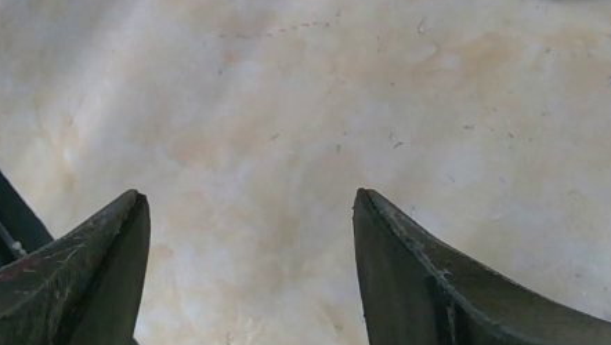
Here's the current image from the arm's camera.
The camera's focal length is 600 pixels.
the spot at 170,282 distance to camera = 26.4 centimeters
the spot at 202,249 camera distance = 26.0 centimeters
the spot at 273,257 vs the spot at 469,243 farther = the spot at 273,257
